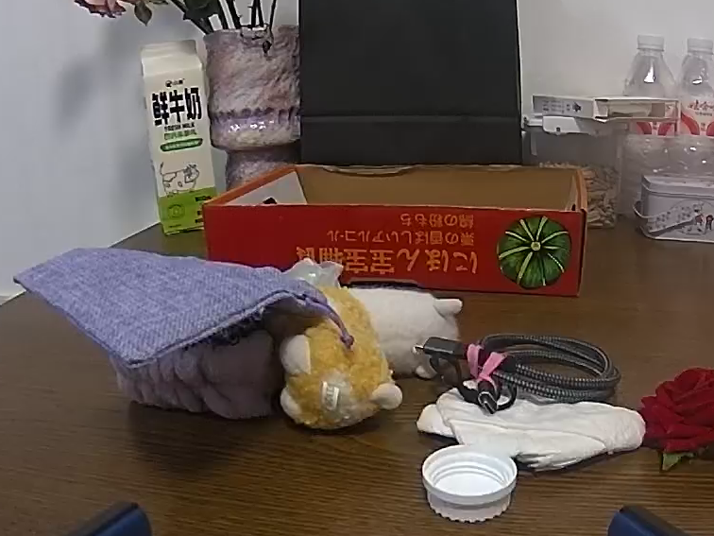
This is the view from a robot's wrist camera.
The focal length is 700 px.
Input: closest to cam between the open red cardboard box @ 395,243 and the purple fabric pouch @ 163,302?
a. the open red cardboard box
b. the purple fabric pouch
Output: b
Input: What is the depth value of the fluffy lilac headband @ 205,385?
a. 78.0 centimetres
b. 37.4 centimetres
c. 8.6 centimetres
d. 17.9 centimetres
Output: b
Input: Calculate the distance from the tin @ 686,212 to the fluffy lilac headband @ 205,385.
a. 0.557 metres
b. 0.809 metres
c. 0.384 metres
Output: a
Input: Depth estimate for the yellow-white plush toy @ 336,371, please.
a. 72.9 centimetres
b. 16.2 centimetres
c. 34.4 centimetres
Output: c
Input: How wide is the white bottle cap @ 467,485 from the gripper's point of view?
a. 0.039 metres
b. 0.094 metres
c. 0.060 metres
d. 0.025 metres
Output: a
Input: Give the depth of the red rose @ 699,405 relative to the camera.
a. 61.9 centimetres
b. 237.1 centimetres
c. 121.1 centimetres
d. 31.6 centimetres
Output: d
